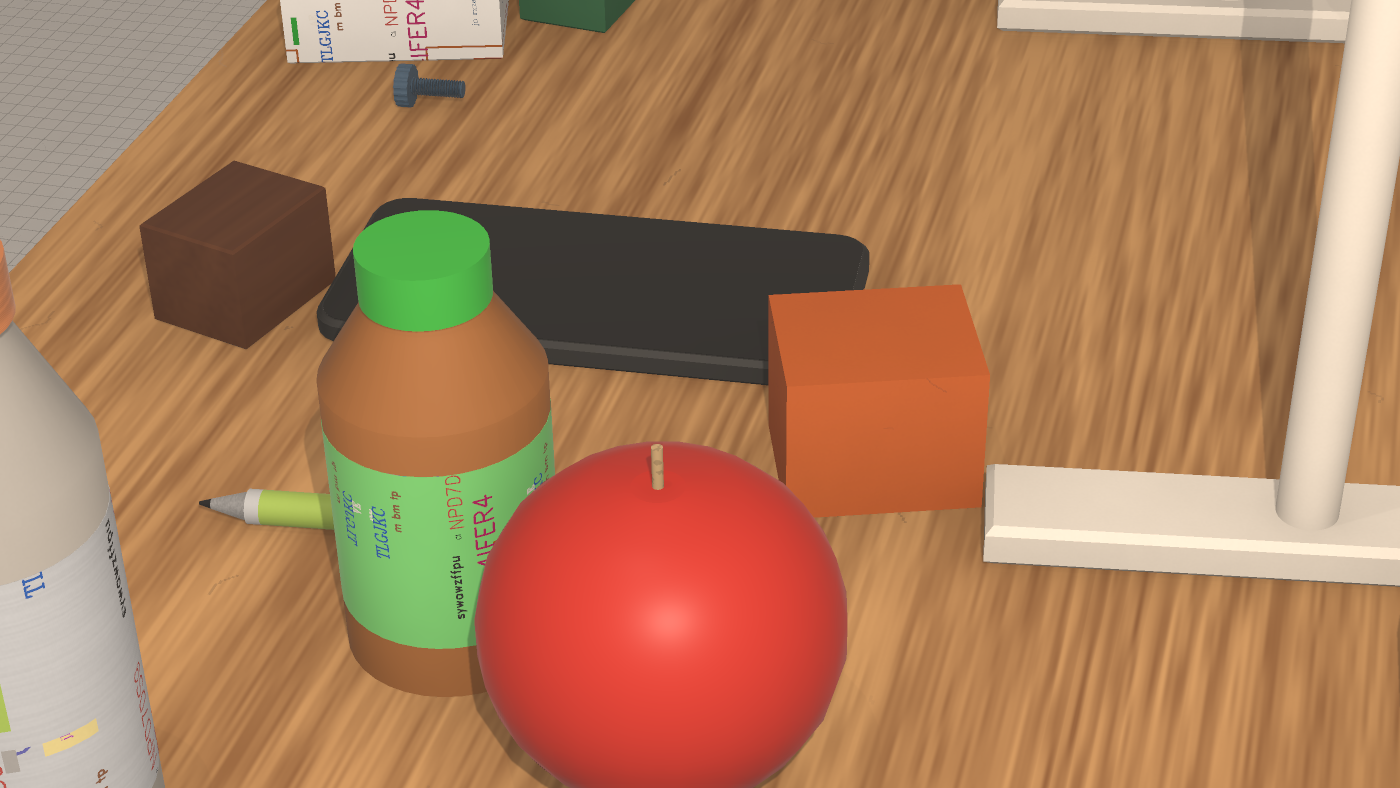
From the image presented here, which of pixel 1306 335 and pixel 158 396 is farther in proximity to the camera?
pixel 158 396

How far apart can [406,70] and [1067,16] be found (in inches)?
9.10

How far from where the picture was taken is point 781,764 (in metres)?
0.532

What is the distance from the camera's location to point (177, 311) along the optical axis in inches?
27.96

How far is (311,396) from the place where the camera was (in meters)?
0.684

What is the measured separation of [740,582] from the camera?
1.666ft

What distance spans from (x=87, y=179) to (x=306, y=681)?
1567 mm

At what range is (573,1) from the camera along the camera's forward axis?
34.05 inches

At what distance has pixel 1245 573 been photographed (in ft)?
2.000

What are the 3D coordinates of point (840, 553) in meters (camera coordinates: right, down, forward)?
(0.036, 0.041, 0.623)

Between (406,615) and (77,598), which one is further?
(406,615)

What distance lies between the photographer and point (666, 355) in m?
0.686

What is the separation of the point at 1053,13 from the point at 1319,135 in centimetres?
10.9

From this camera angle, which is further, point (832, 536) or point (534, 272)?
point (534, 272)

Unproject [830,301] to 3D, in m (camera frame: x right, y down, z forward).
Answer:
(0.034, -0.024, 0.644)

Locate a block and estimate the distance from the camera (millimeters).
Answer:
(877, 400), 616 millimeters

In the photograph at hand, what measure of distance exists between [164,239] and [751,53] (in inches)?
9.58

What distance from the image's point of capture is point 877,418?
0.619m
